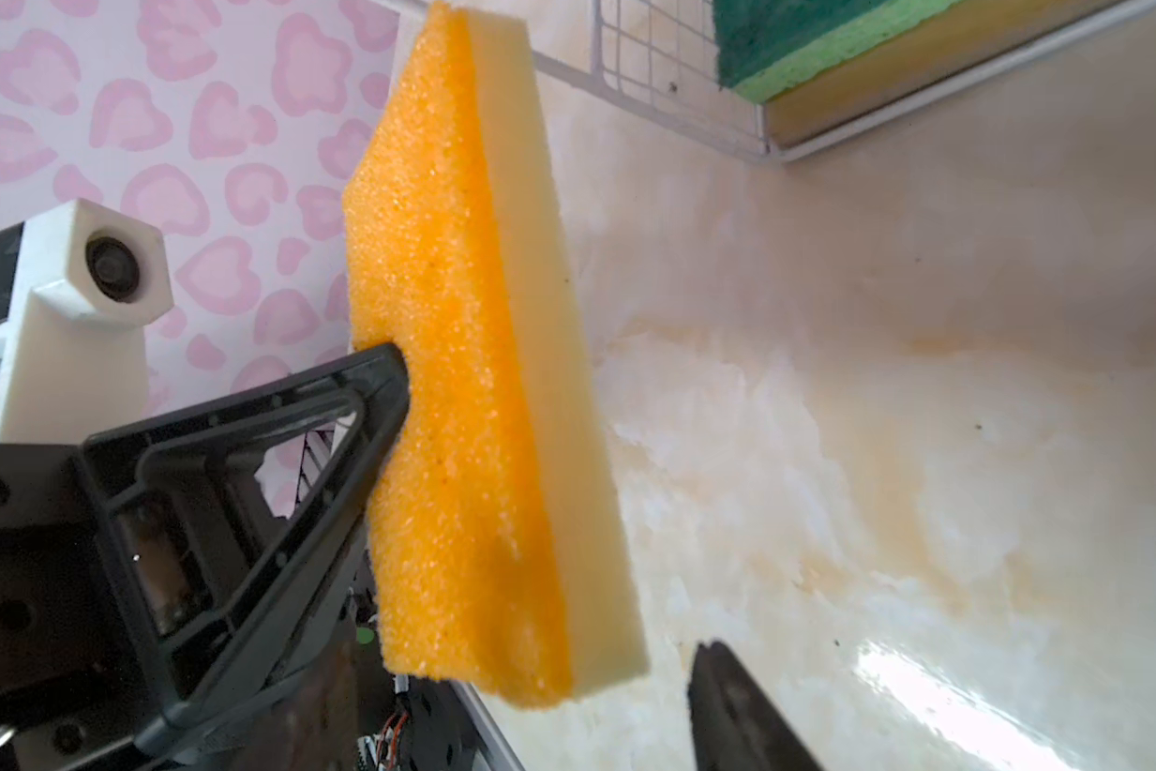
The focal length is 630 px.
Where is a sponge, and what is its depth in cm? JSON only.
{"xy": [496, 526], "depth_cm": 10.5}
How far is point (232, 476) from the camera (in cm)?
16.5
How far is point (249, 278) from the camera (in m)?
0.64
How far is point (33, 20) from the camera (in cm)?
51.4
